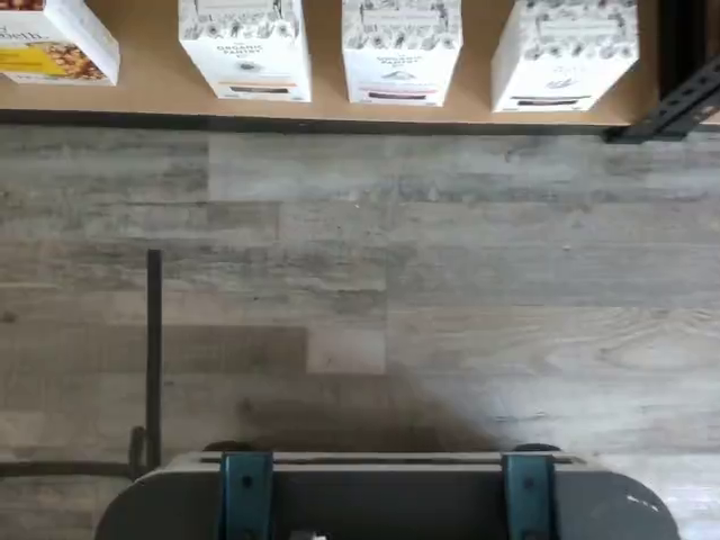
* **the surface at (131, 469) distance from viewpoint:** 93.4 cm
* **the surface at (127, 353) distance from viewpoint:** 93.7 cm
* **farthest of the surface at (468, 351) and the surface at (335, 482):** the surface at (468, 351)
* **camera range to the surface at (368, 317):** 92.8 cm
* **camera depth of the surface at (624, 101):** 87.3 cm
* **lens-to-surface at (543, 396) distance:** 92.2 cm
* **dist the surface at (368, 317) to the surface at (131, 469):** 38.5 cm
